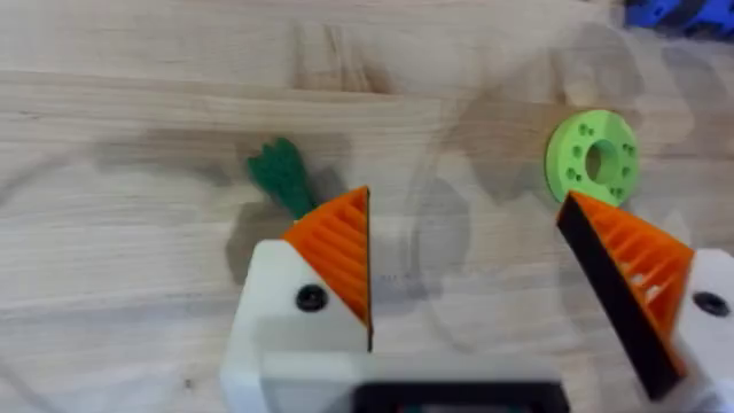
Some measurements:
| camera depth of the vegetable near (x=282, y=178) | 29.3 centimeters. |
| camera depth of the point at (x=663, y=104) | 42.3 centimeters. |
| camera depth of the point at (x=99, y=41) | 27.0 centimeters. |
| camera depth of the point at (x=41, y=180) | 25.8 centimeters. |
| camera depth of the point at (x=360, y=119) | 32.3 centimeters. |
